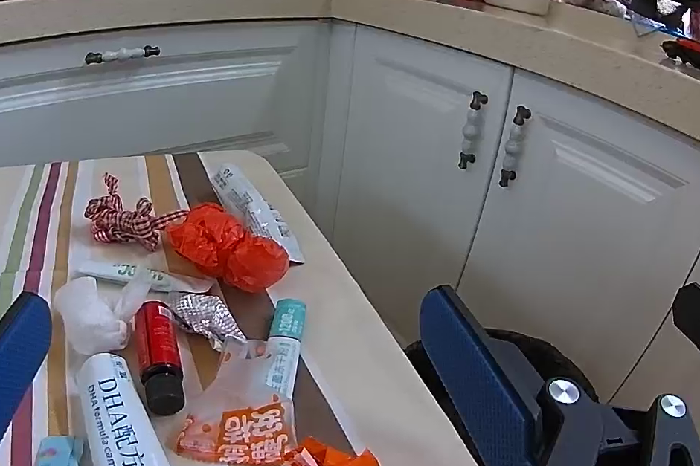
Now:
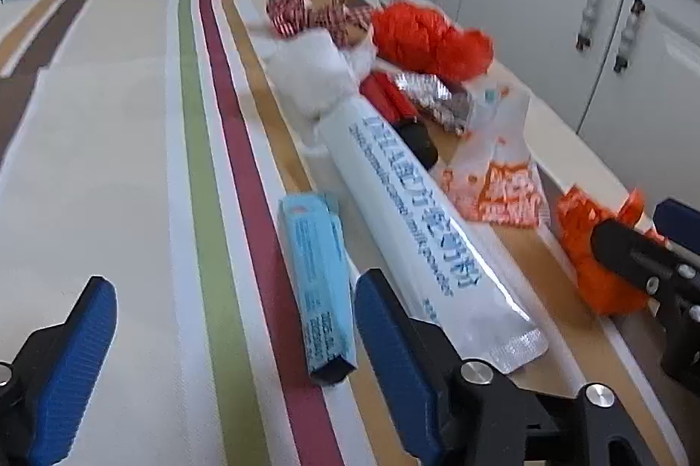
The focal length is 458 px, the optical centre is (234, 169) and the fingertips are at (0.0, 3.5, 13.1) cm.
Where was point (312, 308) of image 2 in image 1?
out of view
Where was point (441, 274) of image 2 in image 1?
out of view
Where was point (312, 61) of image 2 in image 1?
[74, 310]
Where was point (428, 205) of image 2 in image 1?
out of view
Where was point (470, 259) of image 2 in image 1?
out of view
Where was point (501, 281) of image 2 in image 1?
out of view
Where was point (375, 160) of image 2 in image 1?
[100, 421]
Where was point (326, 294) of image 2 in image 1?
out of view
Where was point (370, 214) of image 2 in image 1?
[96, 465]
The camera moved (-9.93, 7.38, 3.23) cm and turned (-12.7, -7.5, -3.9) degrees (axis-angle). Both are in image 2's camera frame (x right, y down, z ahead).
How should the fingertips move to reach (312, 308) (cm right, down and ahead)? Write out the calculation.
In image 1: out of view, so can't triangulate
Depth by eye: about 13.8 cm
Right of the camera: about 2.5 cm
Down from the camera: about 4.4 cm
From the fingertips = (right, down, depth) - fingertips = (2.5, 4.4, 13.8) - (0.0, 3.5, 13.1) = (2.5, 0.9, 0.7) cm
Is that point where the fingertips would close? maybe
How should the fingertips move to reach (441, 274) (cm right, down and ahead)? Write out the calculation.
In image 1: out of view, so can't triangulate
Depth by eye: about 14.2 cm
Right of the camera: about 7.1 cm
Down from the camera: about 3.6 cm
From the fingertips = (right, down, depth) - fingertips = (7.1, 3.6, 14.2) - (0.0, 3.5, 13.1) = (7.1, 0.1, 1.1) cm
Is that point where the fingertips would close? no
